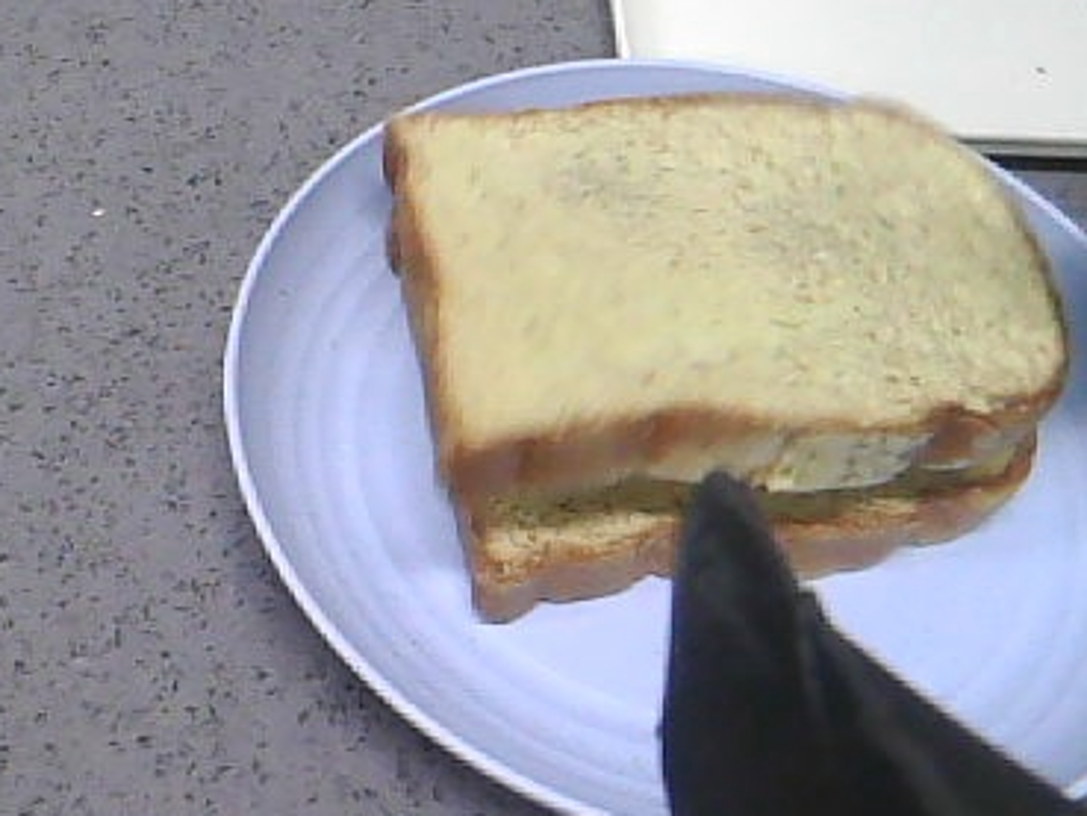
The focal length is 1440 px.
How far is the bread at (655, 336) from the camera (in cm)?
32.8
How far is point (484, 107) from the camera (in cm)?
39.8
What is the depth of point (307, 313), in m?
0.365
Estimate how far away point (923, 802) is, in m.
0.078
